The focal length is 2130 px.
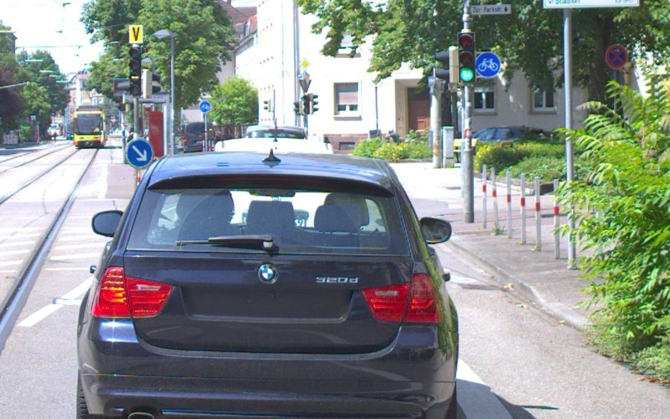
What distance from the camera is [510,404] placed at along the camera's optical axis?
12367 mm

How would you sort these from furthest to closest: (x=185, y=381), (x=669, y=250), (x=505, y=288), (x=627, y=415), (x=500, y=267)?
(x=500, y=267), (x=505, y=288), (x=669, y=250), (x=627, y=415), (x=185, y=381)

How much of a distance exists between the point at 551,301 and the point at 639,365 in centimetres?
601

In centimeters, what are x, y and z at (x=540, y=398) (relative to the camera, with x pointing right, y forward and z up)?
(122, 1277, -111)

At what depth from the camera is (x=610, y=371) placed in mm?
14502

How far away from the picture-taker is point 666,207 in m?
14.5

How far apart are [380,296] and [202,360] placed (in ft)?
2.61

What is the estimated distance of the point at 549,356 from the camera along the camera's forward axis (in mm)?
15378

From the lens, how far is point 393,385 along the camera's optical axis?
8.99 metres

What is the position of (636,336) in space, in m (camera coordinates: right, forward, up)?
(2.11, 15.06, -0.88)

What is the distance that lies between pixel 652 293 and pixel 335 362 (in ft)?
19.4

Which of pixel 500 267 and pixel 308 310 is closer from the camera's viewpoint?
pixel 308 310

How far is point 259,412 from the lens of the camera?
8937mm

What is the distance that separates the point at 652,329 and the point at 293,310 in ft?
19.1

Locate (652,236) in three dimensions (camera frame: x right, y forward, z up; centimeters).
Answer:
(216, 1462, -18)

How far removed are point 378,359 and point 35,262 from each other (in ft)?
50.2

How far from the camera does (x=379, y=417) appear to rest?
353 inches

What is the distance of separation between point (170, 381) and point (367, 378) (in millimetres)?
820

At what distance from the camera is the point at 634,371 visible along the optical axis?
47.0 feet

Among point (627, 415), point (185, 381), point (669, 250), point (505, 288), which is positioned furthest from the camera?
point (505, 288)

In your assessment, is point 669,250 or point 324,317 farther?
point 669,250

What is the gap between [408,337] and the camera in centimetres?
904

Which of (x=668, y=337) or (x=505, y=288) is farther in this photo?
(x=505, y=288)
